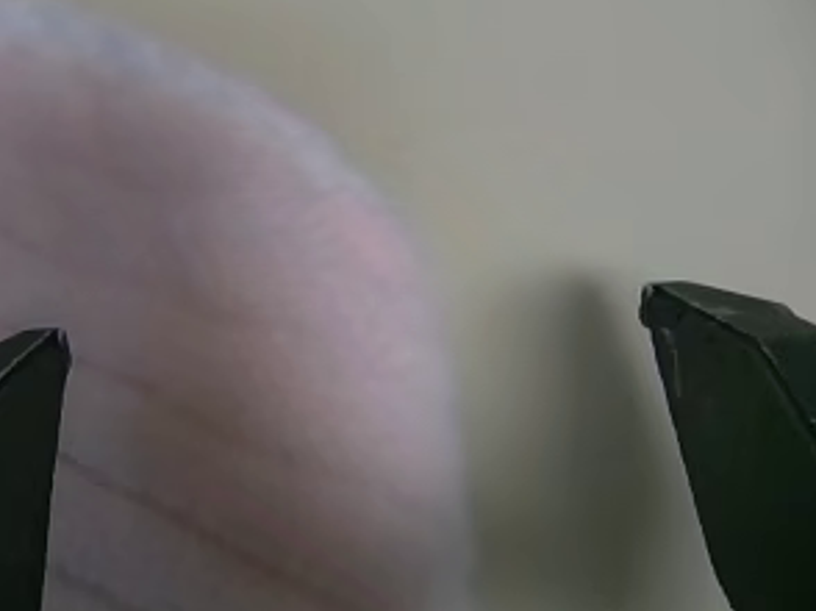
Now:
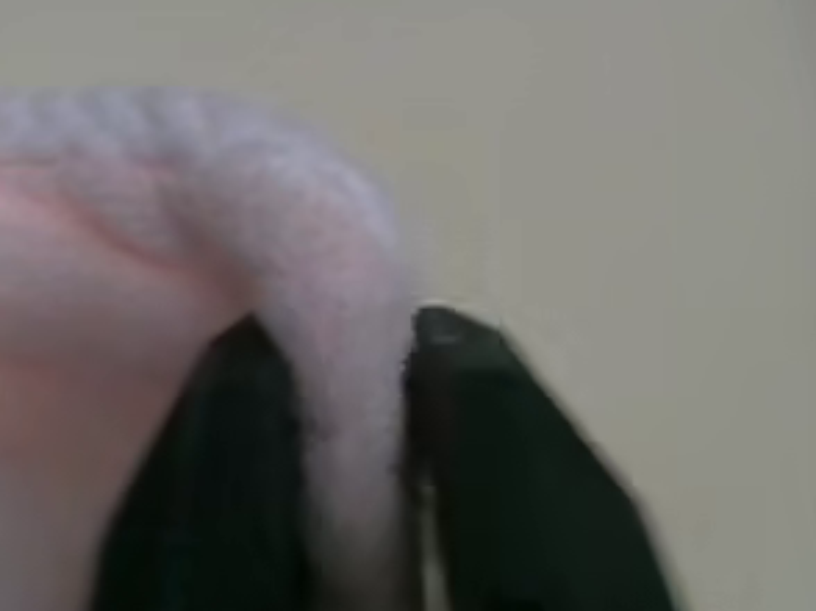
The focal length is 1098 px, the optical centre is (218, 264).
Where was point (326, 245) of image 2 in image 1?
out of view
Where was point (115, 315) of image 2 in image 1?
out of view
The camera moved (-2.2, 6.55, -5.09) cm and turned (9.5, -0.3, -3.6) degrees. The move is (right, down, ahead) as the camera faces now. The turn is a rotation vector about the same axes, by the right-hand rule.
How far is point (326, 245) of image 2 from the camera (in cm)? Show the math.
Same point in image 1: out of view, so can't triangulate
Depth ≈ 13.1 cm
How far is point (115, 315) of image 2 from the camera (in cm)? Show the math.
Same point in image 1: out of view, so can't triangulate
Depth ≈ 15.5 cm
